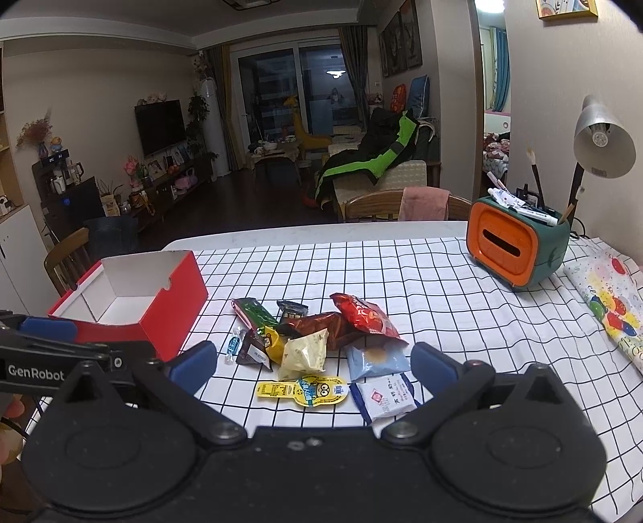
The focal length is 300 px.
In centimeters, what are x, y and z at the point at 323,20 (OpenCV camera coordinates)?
(15.6, -384.1, 329.3)

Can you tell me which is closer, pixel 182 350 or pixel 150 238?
pixel 182 350

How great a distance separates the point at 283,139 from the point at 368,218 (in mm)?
3589

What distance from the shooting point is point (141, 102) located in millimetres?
2819

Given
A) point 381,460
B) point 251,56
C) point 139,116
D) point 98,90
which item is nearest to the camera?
point 381,460

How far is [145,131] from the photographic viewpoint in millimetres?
2992

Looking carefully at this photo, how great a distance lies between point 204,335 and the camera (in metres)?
0.488

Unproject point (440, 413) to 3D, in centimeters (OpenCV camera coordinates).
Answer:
(3.0, 3.3, 6.1)

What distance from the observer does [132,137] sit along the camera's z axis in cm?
277.0

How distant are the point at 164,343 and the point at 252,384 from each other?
0.523ft

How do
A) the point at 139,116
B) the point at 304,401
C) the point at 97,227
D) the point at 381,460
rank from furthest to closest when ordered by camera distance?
the point at 139,116, the point at 97,227, the point at 304,401, the point at 381,460

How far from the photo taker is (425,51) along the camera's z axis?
1.767 m

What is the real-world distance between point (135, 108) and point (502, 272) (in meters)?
3.899

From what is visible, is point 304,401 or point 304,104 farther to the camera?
point 304,104

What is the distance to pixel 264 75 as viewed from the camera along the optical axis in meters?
4.152

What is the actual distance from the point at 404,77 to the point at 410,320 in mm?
3071

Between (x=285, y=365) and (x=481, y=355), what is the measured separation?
0.285m

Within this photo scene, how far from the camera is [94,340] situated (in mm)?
396

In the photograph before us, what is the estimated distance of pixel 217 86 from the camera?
4066 millimetres

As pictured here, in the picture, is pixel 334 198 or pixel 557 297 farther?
pixel 334 198

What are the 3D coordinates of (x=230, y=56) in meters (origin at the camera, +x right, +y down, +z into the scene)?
(-1.399, -3.678, 3.897)

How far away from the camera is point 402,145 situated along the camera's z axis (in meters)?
1.888

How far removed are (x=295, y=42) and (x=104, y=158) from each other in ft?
11.584
